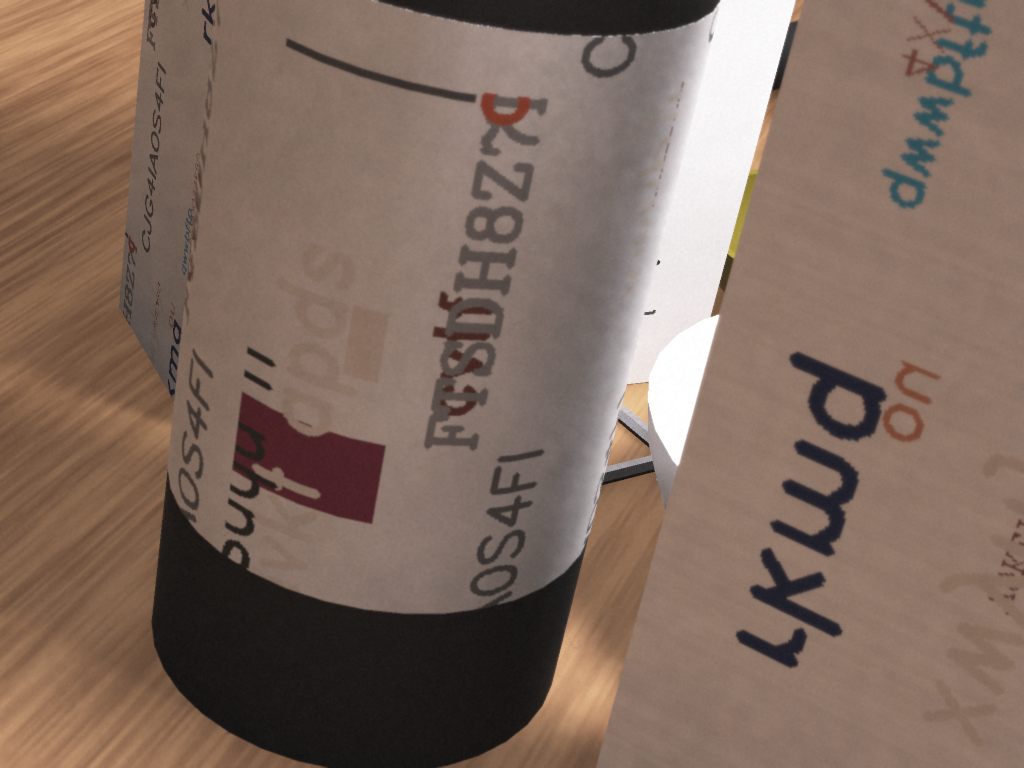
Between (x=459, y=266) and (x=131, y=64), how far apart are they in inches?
14.96

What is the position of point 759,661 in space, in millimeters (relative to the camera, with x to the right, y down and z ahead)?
(40, 45, 298)

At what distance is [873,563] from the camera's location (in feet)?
0.921

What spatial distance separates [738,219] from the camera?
0.590 metres

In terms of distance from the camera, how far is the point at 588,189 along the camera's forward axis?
1.004 feet

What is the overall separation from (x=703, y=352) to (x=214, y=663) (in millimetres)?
151

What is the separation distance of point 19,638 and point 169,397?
103 millimetres

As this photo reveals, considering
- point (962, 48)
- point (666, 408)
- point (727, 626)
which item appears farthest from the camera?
point (666, 408)

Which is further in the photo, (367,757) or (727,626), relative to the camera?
(367,757)

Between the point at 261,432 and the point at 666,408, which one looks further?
the point at 666,408

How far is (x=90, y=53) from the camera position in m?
0.653

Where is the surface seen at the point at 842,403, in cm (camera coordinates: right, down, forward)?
(4.9, 0.3, 27.4)

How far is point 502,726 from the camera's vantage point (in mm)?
372

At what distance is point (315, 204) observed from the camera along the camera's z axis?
1.000ft

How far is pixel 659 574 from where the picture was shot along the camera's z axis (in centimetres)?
30.3

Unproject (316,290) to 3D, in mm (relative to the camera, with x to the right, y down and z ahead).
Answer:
(-33, -16, 312)

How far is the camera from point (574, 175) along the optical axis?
0.302 m

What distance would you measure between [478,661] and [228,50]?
126mm

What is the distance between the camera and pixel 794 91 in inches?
10.24

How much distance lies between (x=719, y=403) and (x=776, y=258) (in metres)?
0.027

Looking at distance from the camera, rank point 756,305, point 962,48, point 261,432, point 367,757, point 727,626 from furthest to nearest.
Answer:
point 367,757 → point 261,432 → point 727,626 → point 756,305 → point 962,48

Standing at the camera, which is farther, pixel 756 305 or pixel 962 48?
pixel 756 305

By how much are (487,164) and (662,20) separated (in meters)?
0.037
